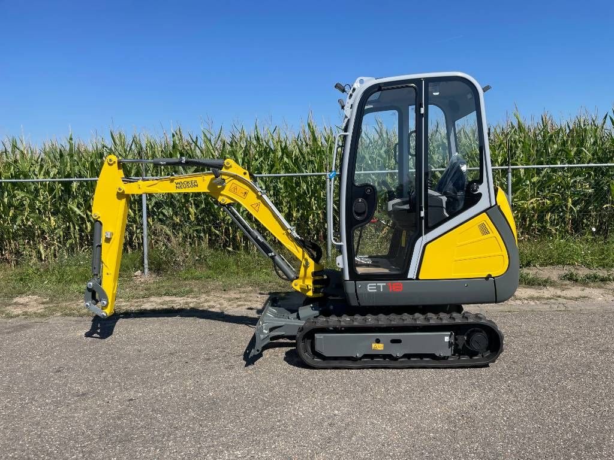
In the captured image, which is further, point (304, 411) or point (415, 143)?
point (415, 143)

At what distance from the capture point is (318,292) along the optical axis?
5.30 meters

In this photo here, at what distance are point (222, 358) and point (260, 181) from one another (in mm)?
5504

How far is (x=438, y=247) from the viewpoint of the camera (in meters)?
4.52

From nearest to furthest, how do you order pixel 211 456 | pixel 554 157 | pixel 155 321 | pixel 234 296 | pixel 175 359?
1. pixel 211 456
2. pixel 175 359
3. pixel 155 321
4. pixel 234 296
5. pixel 554 157

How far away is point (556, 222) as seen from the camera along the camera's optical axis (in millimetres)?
10188

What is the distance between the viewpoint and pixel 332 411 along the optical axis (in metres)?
3.83

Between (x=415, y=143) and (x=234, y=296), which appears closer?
(x=415, y=143)

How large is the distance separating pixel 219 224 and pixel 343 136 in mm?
5858

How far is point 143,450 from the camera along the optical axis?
336 cm

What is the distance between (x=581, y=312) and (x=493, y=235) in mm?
2925

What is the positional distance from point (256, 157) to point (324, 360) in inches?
246

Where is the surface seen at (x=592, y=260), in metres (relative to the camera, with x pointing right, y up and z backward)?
(5.10, -0.54, -8.67)

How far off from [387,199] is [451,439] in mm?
2209

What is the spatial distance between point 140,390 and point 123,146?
7349 mm

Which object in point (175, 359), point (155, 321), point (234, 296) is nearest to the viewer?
point (175, 359)

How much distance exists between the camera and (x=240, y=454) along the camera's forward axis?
3.28 metres

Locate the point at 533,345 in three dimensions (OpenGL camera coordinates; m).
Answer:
(2.43, -1.24, -5.20)

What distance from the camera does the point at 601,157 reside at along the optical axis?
1019 centimetres

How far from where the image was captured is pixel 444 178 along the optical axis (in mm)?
4609

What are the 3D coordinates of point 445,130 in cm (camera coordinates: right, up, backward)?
(134, 96, -469)

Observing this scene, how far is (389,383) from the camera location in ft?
14.2

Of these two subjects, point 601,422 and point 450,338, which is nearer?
point 601,422
